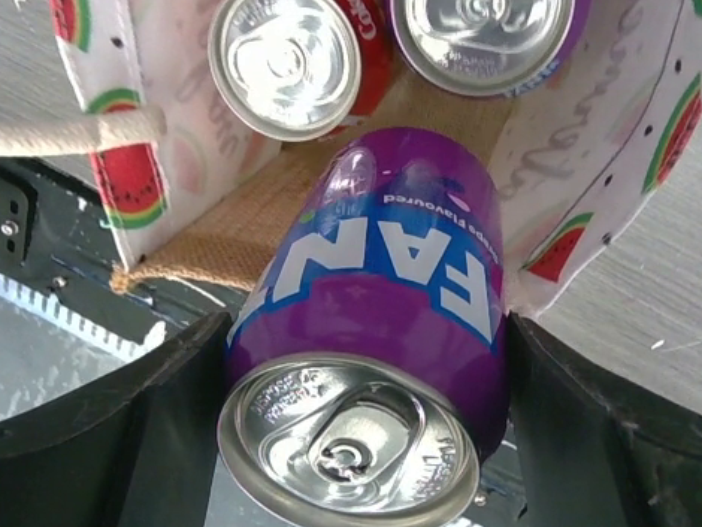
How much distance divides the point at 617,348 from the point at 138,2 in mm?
307

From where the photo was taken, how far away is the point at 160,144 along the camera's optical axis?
0.708 feet

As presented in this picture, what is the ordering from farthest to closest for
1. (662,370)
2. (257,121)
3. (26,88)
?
1. (26,88)
2. (662,370)
3. (257,121)

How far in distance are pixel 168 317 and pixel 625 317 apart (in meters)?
0.309

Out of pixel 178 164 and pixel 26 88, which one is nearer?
pixel 178 164

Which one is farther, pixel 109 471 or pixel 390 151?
pixel 390 151

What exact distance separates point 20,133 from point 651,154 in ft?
0.587

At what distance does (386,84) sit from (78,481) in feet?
0.552

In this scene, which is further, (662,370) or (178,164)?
(662,370)

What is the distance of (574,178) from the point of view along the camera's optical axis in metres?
0.202

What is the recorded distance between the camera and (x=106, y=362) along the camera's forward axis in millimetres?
476

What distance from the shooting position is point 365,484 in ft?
0.404

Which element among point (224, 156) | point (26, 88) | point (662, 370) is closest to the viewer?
point (224, 156)

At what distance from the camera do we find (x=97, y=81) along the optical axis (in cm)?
19.0

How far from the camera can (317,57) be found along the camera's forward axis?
192 millimetres

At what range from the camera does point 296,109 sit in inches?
8.03

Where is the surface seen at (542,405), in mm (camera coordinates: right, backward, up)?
(38, -113, -28)

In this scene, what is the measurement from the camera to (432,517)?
12.5cm

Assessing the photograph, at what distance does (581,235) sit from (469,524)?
0.351 m

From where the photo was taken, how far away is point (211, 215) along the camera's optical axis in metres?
0.241

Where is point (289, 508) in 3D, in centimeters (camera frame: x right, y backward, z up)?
(-1.4, -13.0, -5.4)

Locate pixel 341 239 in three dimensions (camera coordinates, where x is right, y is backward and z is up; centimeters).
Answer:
(-0.2, -13.1, 0.5)

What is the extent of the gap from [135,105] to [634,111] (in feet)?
0.543
